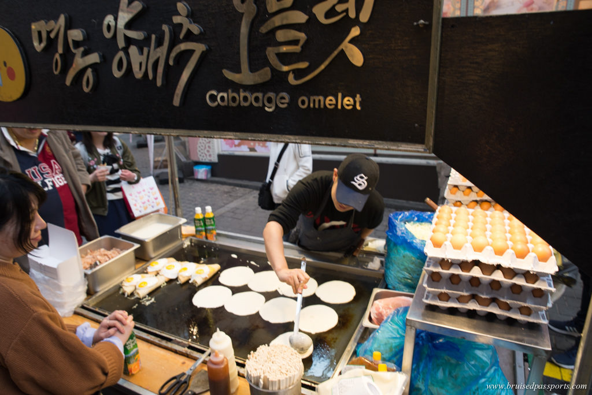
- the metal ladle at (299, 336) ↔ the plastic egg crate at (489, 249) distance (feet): 1.8
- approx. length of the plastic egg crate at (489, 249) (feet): 0.9
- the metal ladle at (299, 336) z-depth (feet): 3.8
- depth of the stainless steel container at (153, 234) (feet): 5.4
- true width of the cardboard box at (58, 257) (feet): 0.7
